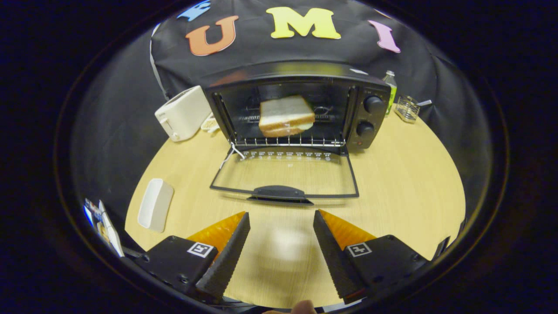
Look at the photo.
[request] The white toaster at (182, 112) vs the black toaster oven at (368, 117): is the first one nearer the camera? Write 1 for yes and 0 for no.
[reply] 0
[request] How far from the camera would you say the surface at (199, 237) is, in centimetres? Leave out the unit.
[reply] 7.9
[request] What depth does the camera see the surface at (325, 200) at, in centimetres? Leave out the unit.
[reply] 23.7
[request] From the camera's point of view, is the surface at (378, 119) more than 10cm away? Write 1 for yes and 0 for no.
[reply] 1
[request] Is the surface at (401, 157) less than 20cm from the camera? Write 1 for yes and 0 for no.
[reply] 0
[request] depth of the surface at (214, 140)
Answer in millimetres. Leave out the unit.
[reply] 422
